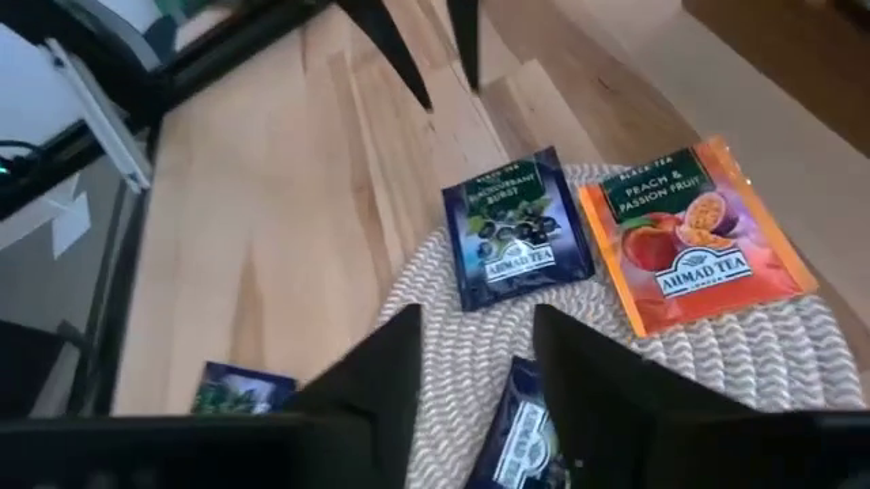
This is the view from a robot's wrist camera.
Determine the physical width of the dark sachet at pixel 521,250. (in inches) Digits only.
2.6
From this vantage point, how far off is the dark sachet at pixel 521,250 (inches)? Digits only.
8.4
